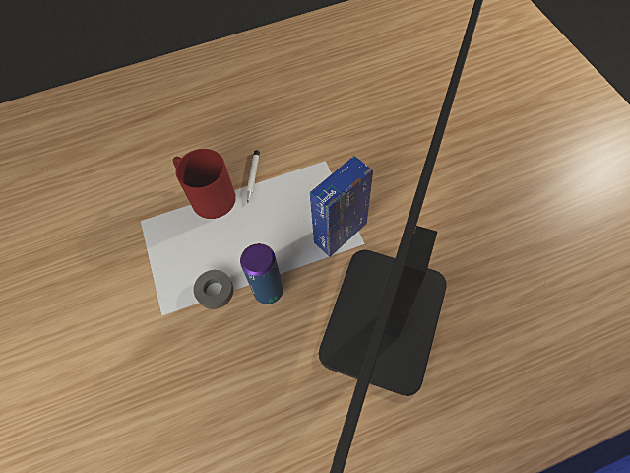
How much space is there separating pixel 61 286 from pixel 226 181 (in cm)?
34.9

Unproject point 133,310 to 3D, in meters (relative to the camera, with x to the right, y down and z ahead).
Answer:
(-0.314, 0.128, 0.817)

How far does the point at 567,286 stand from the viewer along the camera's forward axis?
808 mm

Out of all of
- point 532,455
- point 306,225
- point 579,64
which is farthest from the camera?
point 579,64

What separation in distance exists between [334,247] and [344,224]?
2.39 inches

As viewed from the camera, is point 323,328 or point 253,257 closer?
point 253,257

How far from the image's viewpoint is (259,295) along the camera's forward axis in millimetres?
773

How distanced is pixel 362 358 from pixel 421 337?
10.2cm

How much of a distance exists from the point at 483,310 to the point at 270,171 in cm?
47.4

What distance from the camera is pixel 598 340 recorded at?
2.506 feet

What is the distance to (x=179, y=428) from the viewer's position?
0.727 meters

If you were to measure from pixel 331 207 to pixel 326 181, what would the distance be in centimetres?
4.4

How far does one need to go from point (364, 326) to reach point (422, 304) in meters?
0.105

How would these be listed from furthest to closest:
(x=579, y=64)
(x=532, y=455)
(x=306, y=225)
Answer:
(x=579, y=64)
(x=306, y=225)
(x=532, y=455)

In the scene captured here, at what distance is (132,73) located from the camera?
1.083 meters

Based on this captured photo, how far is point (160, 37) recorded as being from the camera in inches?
87.54

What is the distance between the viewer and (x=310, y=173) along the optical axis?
0.936m

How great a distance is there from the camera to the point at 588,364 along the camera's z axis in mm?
747

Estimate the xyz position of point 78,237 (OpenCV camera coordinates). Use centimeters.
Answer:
(-44.5, 0.3, 88.9)

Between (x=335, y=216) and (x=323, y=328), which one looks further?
(x=323, y=328)

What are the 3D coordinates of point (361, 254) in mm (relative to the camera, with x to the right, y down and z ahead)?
(83, 32, 839)

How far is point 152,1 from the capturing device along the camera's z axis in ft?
7.705
